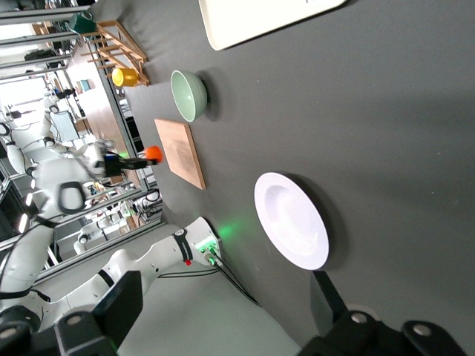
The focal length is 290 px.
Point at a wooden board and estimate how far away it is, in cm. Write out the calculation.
Location: (175, 133)
Edge pixels: (171, 121), (190, 183)
Size in pixels = sqrt((190 - 171)^2 + (183 - 121)^2) = 65 px
True size ≈ 24.9 cm
Depth = focal length * true size / size in pixels = 290 * 24.9 / 65 = 111.1 cm
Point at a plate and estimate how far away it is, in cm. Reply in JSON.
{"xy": [289, 216], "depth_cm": 63.2}
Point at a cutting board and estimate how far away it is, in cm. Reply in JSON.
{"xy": [233, 21], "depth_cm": 54.3}
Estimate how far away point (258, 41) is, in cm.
51.5
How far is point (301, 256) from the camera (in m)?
0.609
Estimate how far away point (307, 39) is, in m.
0.425
